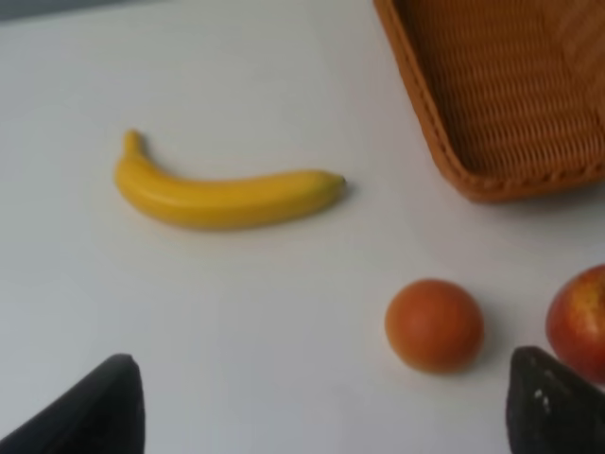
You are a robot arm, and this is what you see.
Input: Estimate the camera's range to pixel (x=126, y=230).
Output: 456 mm
Input: What's the camera depth reading for the orange fruit at pixel (x=434, y=324)?
Output: 372 mm
Input: Does the camera see pixel (x=40, y=286) at a greater distance than pixel (x=193, y=51)? Answer yes or no.
Output: no
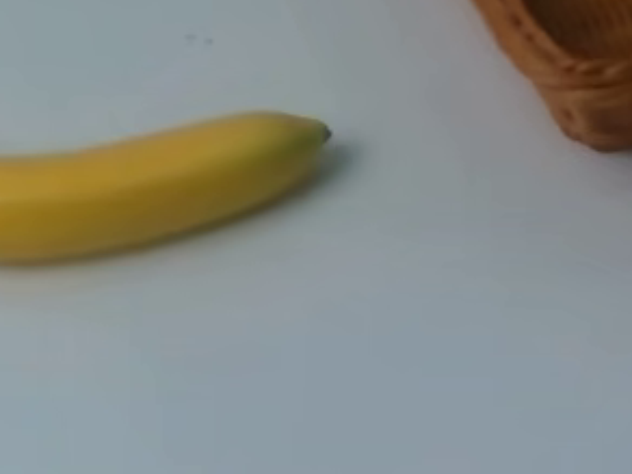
Input: Estimate the camera's range to the banana at pixel (x=72, y=189).
Output: 466 mm
Input: What's the camera depth reading for pixel (x=245, y=319)?
Output: 468 mm
Input: Does the camera see pixel (x=211, y=91) at a greater distance than pixel (x=193, y=470)? Answer yes or no.
Output: yes
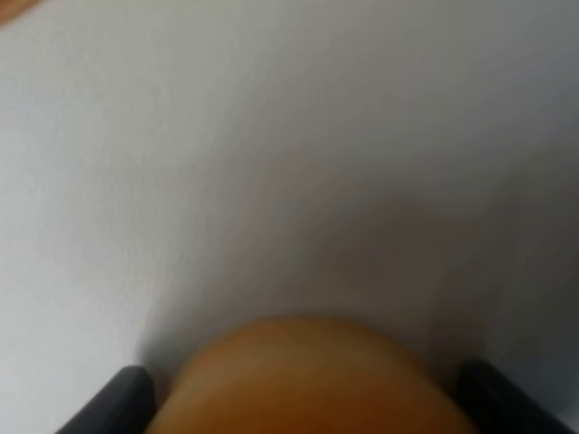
Input: Estimate the camera's range to pixel (x=534, y=46).
Output: 100 mm
Input: What's the camera depth reading for the fruit at pixel (x=311, y=407)?
Output: 90 mm
